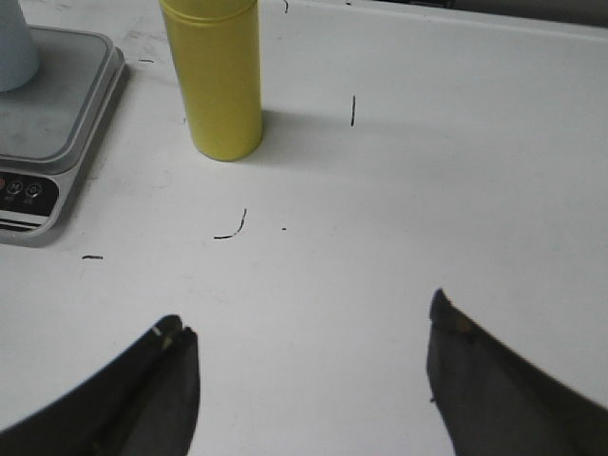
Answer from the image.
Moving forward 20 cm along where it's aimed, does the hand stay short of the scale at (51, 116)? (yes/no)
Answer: yes
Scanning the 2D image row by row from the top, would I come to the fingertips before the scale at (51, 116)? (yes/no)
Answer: No.
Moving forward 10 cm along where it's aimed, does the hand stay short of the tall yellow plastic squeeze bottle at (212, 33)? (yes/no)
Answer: yes
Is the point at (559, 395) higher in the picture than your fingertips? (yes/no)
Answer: No.
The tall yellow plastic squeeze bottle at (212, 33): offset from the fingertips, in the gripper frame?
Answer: Shift 2.4 in to the left, 3.0 in up and 8.7 in forward.
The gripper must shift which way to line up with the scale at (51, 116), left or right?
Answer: Should be left.
